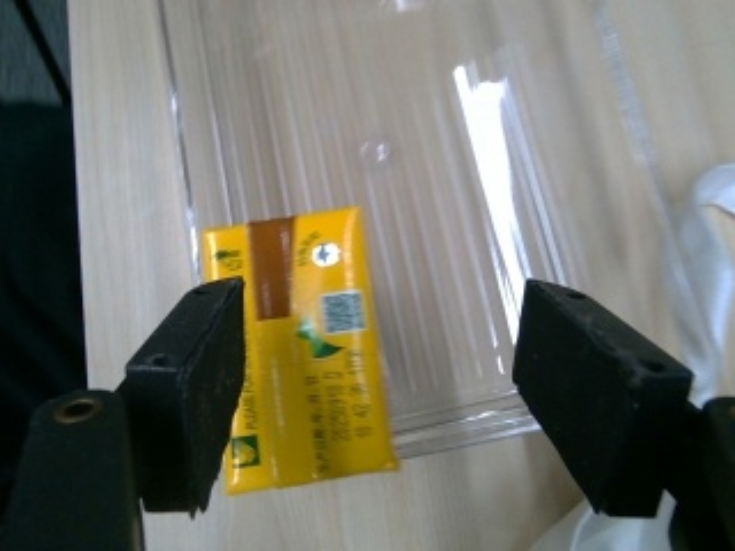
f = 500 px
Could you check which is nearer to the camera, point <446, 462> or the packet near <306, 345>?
the packet near <306, 345>
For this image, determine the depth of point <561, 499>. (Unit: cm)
about 22.2cm
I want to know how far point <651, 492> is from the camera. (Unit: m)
about 0.074m
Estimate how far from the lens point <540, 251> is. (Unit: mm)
about 243mm
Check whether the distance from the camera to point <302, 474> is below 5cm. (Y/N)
N
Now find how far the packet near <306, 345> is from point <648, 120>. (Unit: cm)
about 23.2cm
